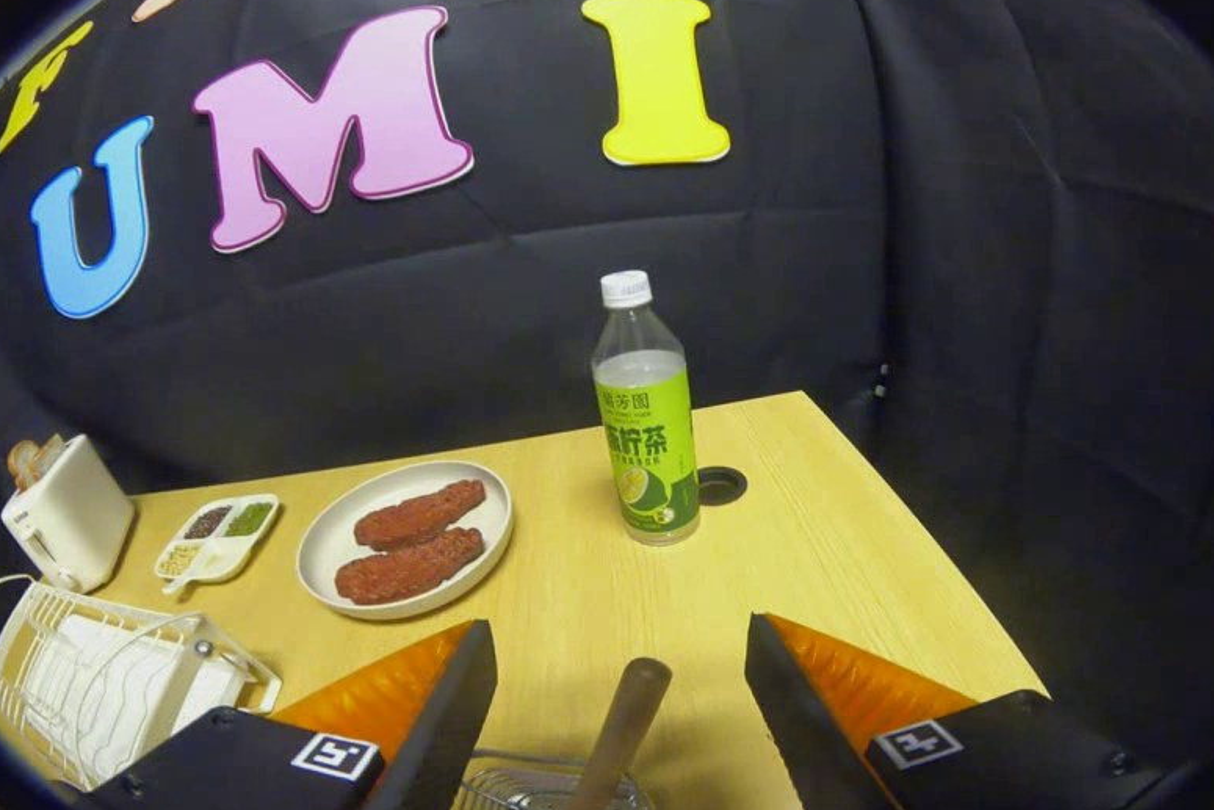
**If the plate at (x=331, y=546) were dragged vertically to the bottom of the photo, would the bottom-left quarter contain it?**
yes

**If the plate at (x=331, y=546) were slid sideways to the nearer side edge of the photo, which edge would it reach, left or right?**
left

